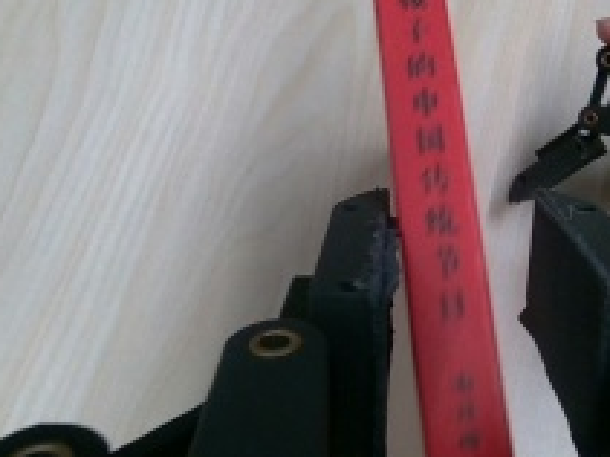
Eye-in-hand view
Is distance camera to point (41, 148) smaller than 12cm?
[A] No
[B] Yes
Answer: [A]
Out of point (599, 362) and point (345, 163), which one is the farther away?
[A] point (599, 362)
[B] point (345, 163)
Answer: [B]
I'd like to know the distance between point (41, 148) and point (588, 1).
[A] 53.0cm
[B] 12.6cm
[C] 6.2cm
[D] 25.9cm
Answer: [D]
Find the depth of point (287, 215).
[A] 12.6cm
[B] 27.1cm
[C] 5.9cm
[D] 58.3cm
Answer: [B]
